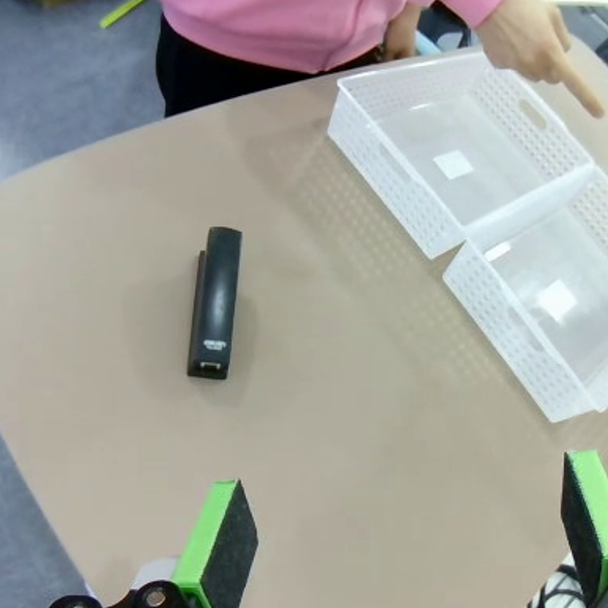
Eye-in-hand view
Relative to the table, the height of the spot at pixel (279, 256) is 0.000 meters.
